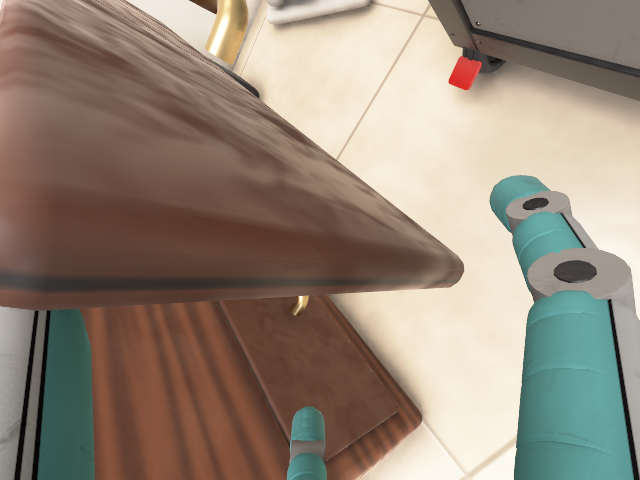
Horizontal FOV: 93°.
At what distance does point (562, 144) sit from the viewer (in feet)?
1.104

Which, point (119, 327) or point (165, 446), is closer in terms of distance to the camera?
point (165, 446)

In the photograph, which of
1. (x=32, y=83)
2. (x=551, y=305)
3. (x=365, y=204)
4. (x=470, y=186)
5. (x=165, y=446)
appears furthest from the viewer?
(x=470, y=186)

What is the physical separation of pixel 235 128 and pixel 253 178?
47mm

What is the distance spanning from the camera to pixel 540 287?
3.23 inches

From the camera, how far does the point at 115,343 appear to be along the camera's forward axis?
0.261 meters

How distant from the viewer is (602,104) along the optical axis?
0.318 meters

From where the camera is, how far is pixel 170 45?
9.26 inches

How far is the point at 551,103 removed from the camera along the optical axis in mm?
347

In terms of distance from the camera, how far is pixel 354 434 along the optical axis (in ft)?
1.002

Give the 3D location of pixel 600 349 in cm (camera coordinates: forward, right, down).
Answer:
(6.3, 5.8, 2.3)

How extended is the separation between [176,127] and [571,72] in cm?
35.3

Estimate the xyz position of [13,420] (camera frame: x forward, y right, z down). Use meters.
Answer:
(0.050, -0.051, 0.030)

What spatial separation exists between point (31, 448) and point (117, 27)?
19.7cm

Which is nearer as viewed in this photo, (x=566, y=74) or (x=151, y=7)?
(x=566, y=74)

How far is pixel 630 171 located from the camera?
29.9 cm

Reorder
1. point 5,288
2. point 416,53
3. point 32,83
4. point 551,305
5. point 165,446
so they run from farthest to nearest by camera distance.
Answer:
point 416,53 → point 165,446 → point 551,305 → point 32,83 → point 5,288

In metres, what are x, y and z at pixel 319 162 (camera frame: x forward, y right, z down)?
(0.151, 0.000, -0.038)

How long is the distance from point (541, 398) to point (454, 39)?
40.8 cm

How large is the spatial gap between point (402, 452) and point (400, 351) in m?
0.135

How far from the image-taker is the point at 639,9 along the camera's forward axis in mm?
183

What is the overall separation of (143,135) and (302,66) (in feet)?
2.217

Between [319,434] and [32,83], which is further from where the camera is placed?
[319,434]
